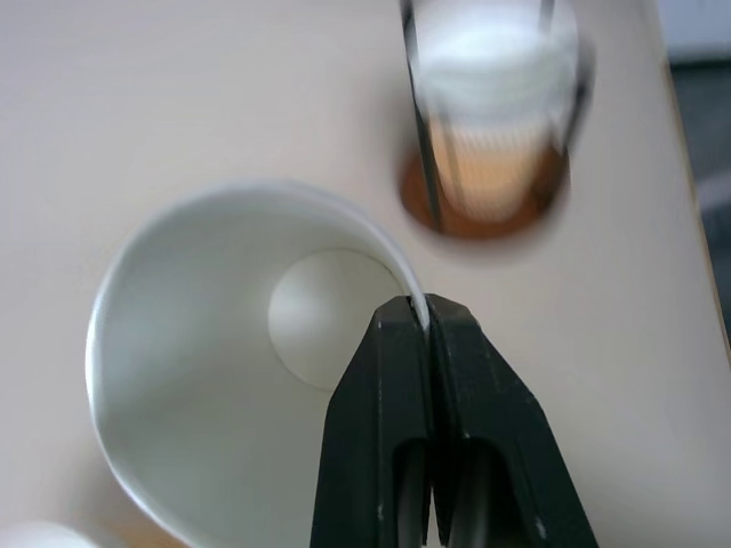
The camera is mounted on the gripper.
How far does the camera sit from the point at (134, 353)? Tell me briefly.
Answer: I'd estimate 0.10 meters.
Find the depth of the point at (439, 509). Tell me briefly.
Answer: The camera is 0.07 meters from the point at (439, 509).
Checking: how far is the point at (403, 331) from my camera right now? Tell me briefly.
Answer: 0.07 meters, roughly.
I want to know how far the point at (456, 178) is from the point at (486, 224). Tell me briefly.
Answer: Approximately 0.05 meters.
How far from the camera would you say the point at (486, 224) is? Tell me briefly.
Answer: Somewhere near 0.27 meters.
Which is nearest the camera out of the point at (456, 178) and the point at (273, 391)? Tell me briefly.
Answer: The point at (273, 391) is closer to the camera.
